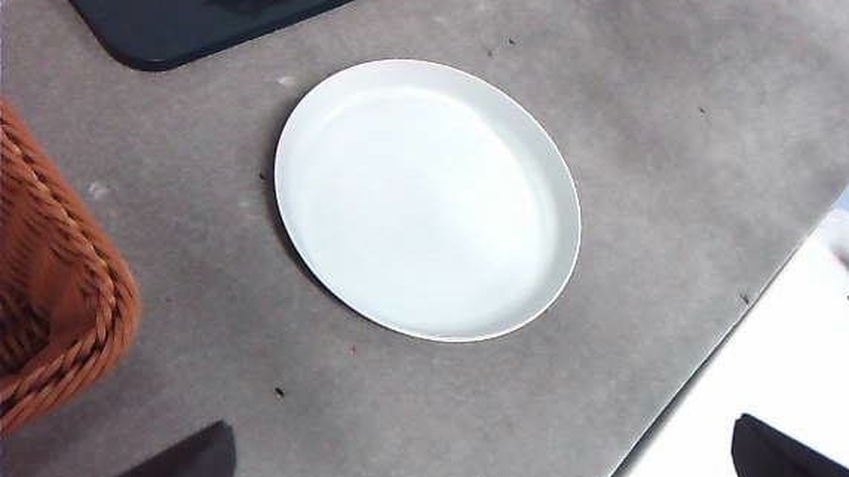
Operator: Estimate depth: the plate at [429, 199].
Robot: 16.2 inches
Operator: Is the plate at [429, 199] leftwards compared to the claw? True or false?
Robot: True
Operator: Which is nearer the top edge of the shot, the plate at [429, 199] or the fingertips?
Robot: The plate at [429, 199]
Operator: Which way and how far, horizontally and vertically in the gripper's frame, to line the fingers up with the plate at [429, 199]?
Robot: Left: 1.4 inches / down: 1.2 inches
